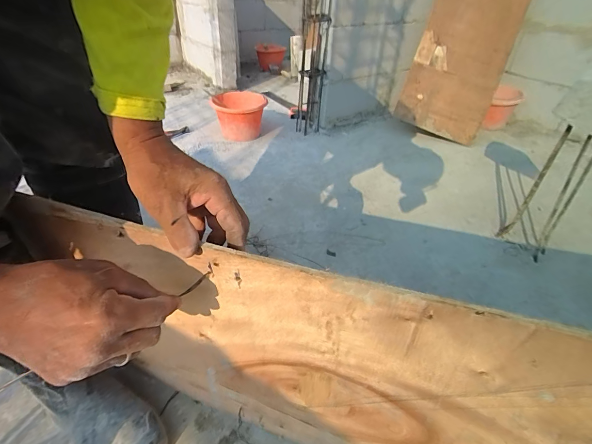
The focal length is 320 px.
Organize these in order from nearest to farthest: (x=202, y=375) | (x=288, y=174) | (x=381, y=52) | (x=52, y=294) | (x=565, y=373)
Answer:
1. (x=52, y=294)
2. (x=565, y=373)
3. (x=202, y=375)
4. (x=288, y=174)
5. (x=381, y=52)

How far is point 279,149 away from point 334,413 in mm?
1145

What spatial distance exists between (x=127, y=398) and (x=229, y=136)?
1068 millimetres

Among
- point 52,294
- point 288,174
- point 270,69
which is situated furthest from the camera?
point 270,69

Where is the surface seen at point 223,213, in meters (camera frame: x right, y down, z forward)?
(-0.066, -0.008, 0.291)

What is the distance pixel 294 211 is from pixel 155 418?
0.65m

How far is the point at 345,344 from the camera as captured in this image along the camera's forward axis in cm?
30.4

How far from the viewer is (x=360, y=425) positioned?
388 millimetres

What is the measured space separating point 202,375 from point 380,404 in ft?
0.86

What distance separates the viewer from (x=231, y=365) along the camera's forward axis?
0.42 meters

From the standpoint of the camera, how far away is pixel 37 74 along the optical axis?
357mm

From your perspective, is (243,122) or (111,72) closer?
(111,72)

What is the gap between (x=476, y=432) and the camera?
0.32 meters

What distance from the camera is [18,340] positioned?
207 millimetres

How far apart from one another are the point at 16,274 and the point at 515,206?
1.24m

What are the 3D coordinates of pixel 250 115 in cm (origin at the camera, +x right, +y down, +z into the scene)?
(-18.8, -44.2, 133.5)

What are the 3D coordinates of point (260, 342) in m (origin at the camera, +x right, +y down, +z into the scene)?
(-0.039, 0.132, 0.352)

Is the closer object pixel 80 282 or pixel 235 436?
pixel 80 282

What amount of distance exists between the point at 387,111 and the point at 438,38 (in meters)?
0.38

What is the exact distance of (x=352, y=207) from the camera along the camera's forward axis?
3.378 ft

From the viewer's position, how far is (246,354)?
38.1 centimetres

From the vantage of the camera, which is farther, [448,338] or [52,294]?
[448,338]

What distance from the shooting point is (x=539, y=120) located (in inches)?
60.73
